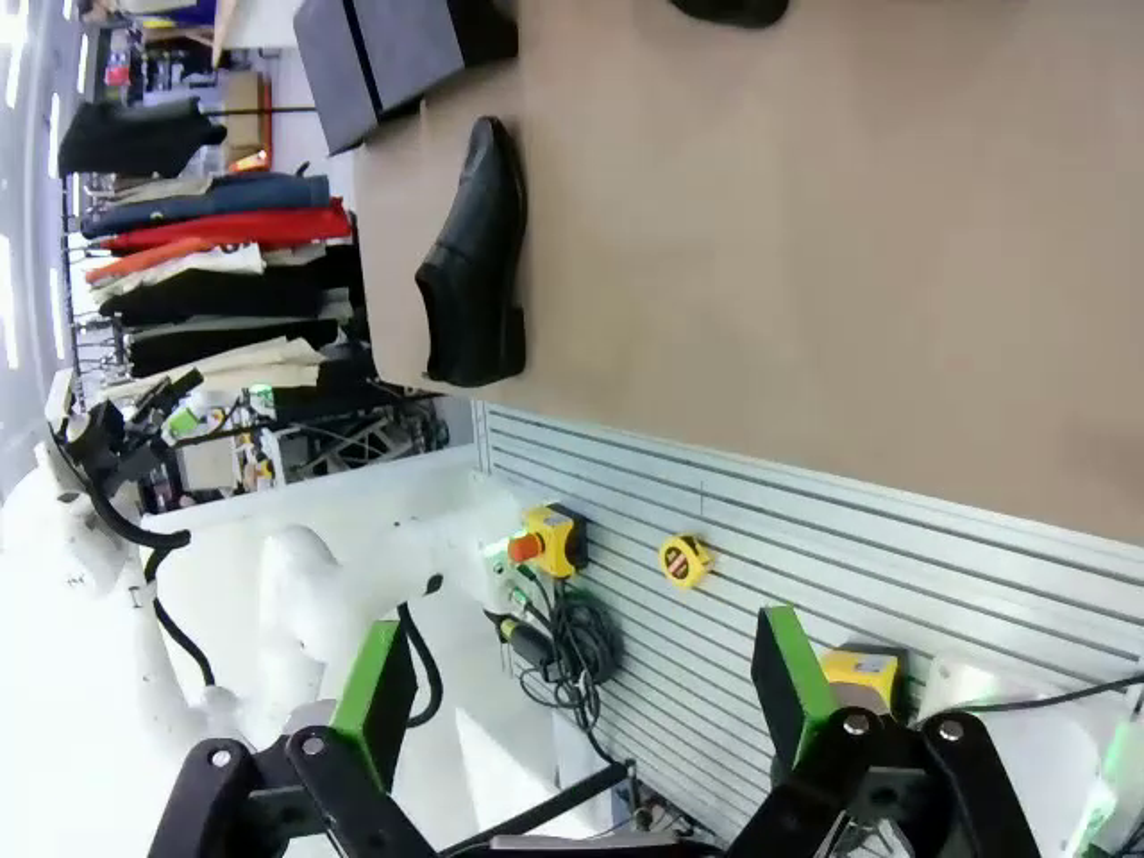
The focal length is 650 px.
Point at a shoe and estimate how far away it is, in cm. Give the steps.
Location: (467, 277)
Endpoints: (430, 251), (519, 252)
Size in the image = √((519 - 430)² + (252 - 251)²) = 89 px
Real size ≈ 8.9 cm
Depth = focal length × real size / size in the image = 650 × 8.9 / 89 = 65.0 cm
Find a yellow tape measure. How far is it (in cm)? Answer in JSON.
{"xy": [685, 562], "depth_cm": 71.5}
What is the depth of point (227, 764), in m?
0.082
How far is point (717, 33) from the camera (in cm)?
38.5
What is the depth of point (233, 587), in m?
1.719
